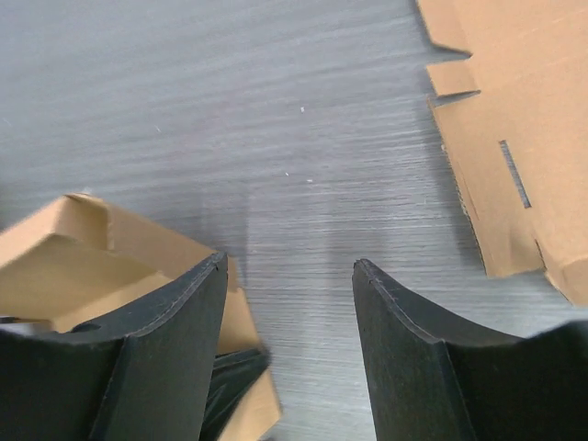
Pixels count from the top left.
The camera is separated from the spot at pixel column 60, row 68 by 43.0 cm.
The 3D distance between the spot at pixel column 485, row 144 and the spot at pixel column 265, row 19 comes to 22.7 cm.
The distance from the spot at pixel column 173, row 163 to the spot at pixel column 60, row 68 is 22.4 cm.
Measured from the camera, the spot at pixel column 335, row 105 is 29.8 cm away.
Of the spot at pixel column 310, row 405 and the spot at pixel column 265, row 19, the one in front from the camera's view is the spot at pixel column 310, row 405.
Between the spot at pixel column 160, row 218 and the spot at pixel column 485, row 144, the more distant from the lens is the spot at pixel column 160, row 218.
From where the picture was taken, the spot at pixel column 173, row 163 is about 34.9 cm away.
